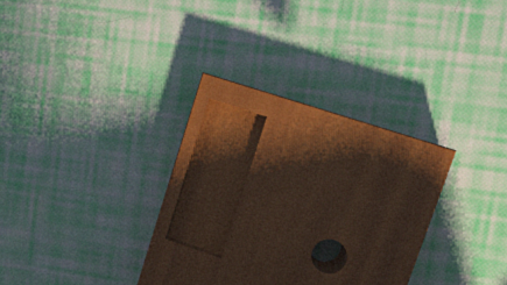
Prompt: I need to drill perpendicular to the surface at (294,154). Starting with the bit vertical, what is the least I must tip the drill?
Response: 0 degrees.

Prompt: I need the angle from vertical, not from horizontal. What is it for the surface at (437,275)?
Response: 90 degrees.

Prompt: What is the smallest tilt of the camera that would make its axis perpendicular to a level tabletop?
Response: 3 degrees.

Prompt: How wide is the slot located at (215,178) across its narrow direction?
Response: 2 centimetres.

